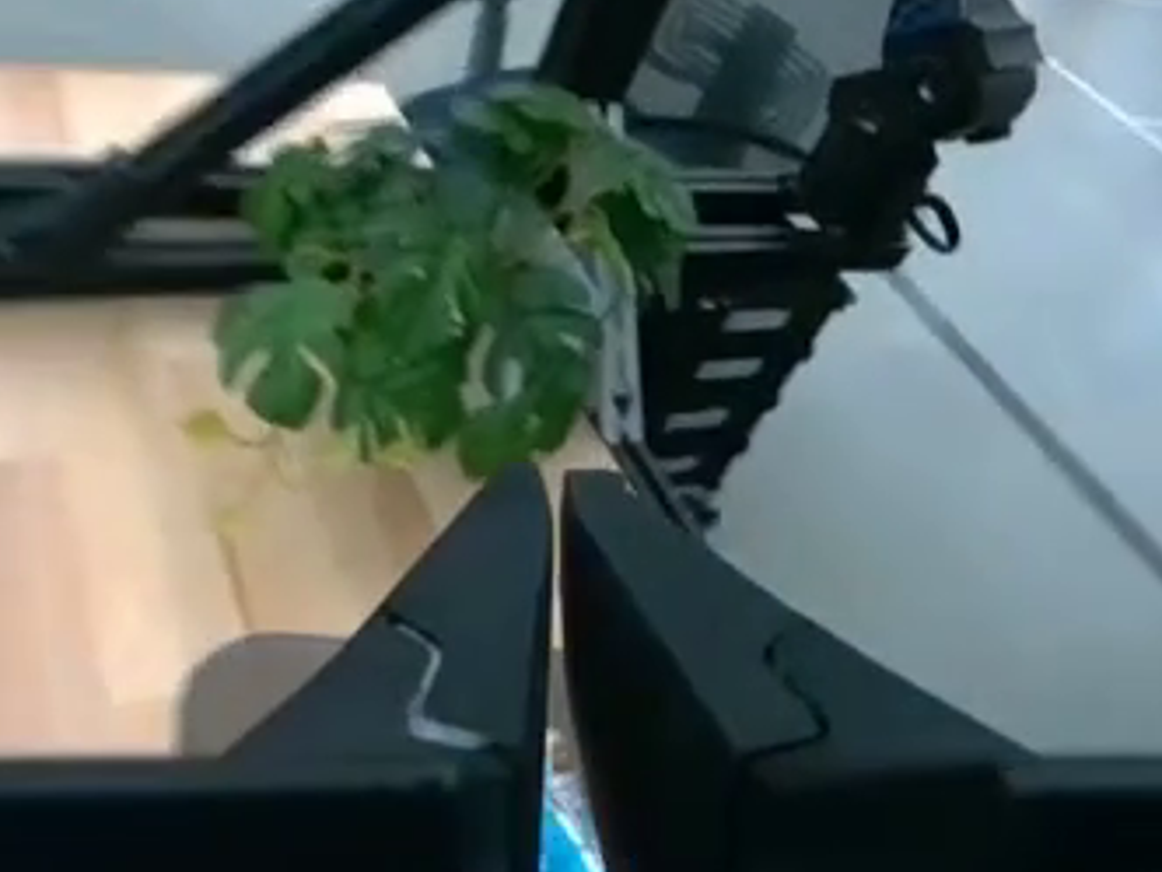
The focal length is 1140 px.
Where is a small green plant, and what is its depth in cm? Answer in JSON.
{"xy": [442, 309], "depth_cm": 40.6}
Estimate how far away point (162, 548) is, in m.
0.398
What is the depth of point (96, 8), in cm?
222.2
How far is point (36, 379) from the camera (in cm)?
43.7
